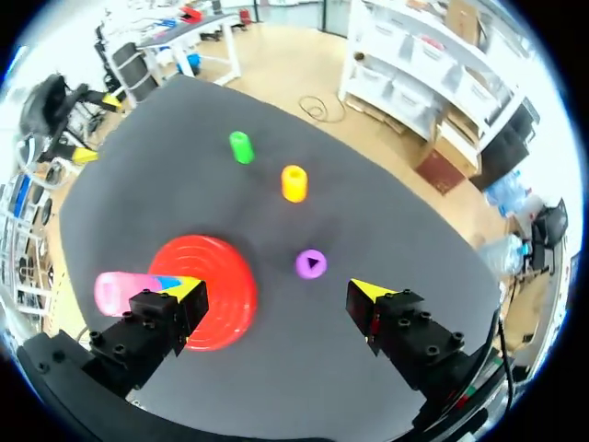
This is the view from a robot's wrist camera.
For a two-finger grasp, how wide is the purple cylinder (centimetres)? Leave out the unit. 3.5
Camera distance of the purple cylinder (centimetres)? Leave out the unit. 21.5
